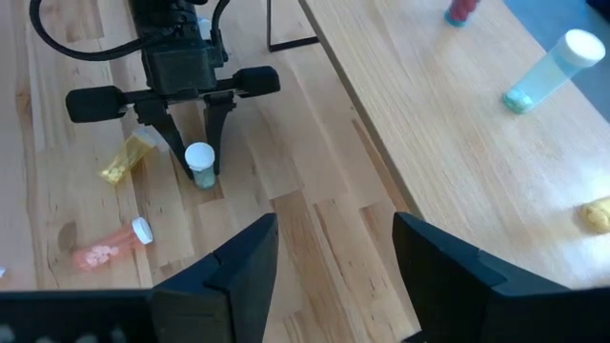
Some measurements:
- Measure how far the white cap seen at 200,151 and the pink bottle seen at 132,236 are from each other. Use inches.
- About 4.5 in.
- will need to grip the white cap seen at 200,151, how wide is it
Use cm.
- About 2.5 cm.
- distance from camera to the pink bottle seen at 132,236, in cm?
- About 30.4 cm.
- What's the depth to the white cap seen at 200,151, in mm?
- About 286 mm.
